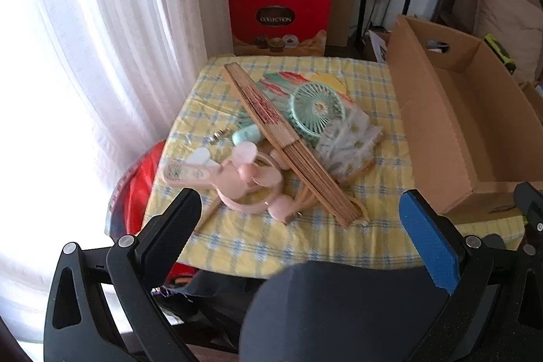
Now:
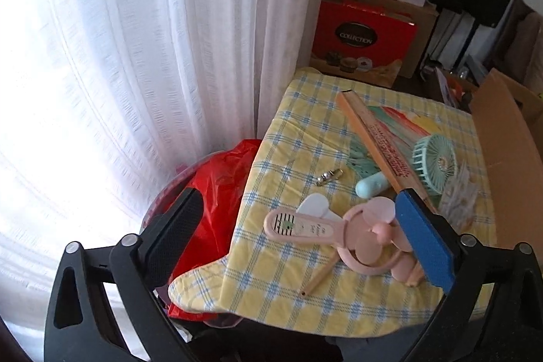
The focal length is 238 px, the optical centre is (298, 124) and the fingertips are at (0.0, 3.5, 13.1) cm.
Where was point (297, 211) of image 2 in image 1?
[184, 162]
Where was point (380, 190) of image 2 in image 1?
[253, 138]
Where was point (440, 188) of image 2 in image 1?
[319, 131]
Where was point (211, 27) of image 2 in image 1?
[127, 40]
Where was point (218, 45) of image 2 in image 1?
[136, 51]
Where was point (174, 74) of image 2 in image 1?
[107, 80]
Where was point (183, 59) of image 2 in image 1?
[114, 68]
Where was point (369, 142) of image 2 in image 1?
[242, 100]
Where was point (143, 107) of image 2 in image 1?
[93, 111]
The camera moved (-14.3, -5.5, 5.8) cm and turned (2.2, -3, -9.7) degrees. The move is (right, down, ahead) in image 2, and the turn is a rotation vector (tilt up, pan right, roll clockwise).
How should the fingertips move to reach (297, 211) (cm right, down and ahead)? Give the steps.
In image 1: (184, 162)
Lens distortion: too large to triangulate
Depth by eye ≈ 24.3 cm
Right of the camera ≈ -0.1 cm
Down from the camera ≈ 9.3 cm
Offset = (right, down, depth) − fingertips = (-0.1, 9.3, 24.3) − (0.0, 3.5, 13.1) = (-0.1, 5.8, 11.2) cm
Between the fingers? no
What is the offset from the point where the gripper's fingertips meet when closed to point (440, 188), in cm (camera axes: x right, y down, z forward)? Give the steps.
In image 1: (319, 131)
Lens distortion: too large to triangulate
Depth by eye ≈ 26.0 cm
Right of the camera ≈ 18.3 cm
Down from the camera ≈ 8.2 cm
Offset = (right, down, depth) − fingertips = (18.3, 8.2, 26.0) − (0.0, 3.5, 13.1) = (18.3, 4.7, 12.9) cm
Between the fingers? no
